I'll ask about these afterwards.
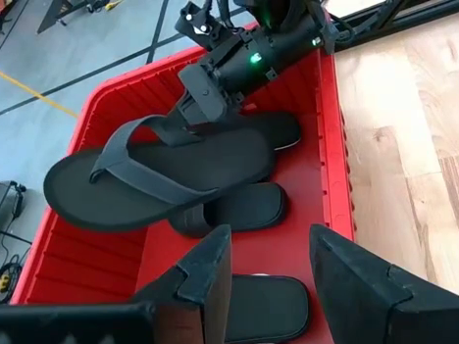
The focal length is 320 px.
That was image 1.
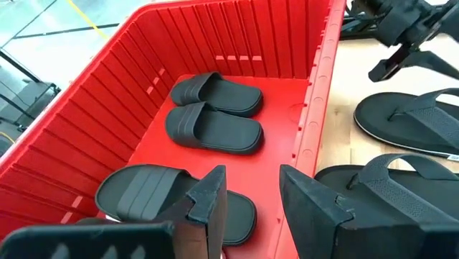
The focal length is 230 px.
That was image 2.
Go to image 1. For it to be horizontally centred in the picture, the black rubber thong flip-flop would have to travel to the right.
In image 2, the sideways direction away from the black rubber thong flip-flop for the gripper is left.
